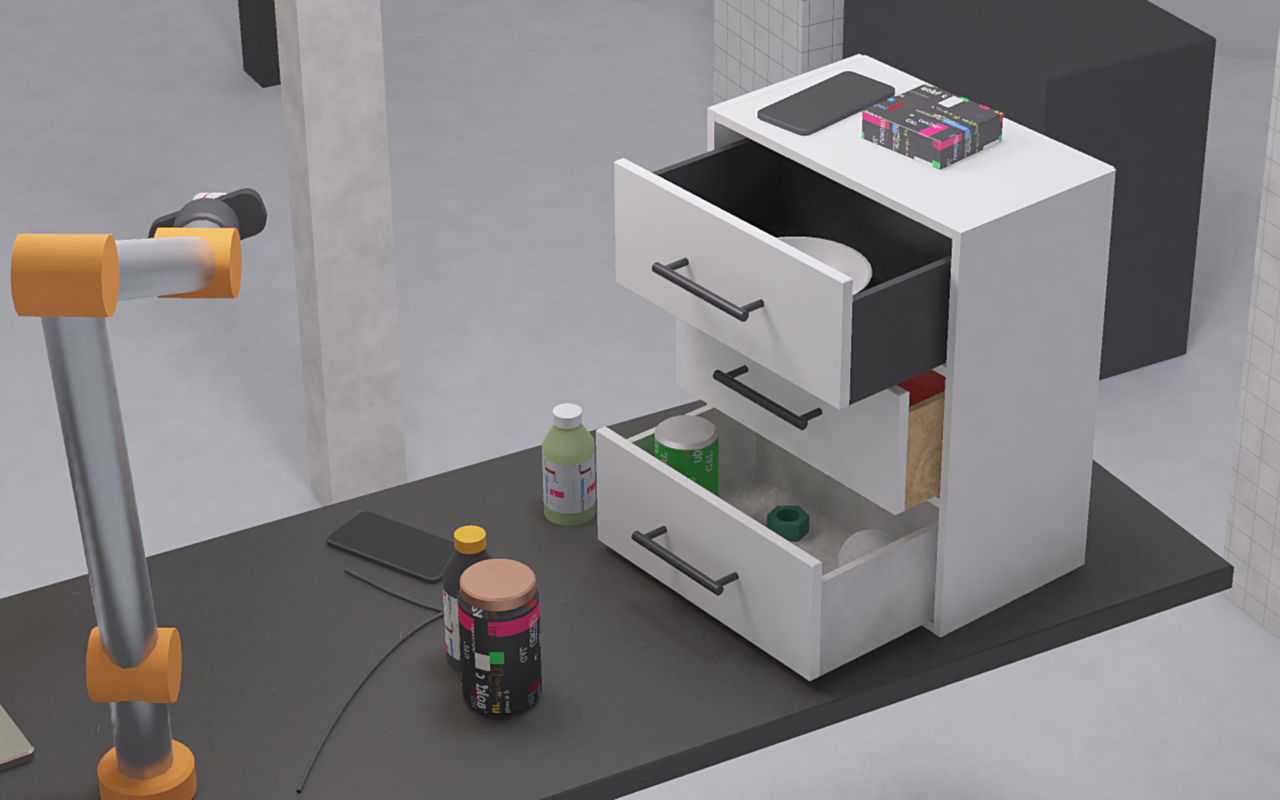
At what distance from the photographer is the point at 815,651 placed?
9.401ft

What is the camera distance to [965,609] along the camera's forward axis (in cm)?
297.0

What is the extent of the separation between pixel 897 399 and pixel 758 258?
18.9 cm

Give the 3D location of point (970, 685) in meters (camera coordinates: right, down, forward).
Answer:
(0.465, 0.402, 4.193)

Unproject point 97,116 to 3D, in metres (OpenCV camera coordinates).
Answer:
(-1.071, -0.560, 5.875)

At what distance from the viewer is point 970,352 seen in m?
2.814

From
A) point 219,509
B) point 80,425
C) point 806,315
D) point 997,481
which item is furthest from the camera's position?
point 219,509

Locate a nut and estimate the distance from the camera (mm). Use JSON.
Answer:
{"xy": [788, 522], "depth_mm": 3085}

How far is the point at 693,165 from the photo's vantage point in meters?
2.960

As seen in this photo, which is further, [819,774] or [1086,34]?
[1086,34]

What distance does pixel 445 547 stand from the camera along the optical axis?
309.6cm

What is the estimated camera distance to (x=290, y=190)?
4384mm

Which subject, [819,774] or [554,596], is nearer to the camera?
[554,596]

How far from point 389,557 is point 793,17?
93.96 inches

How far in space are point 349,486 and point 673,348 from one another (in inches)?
28.33

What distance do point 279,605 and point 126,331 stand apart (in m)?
2.178

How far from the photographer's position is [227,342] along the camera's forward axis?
507.4 centimetres

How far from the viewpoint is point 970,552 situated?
2.938 metres
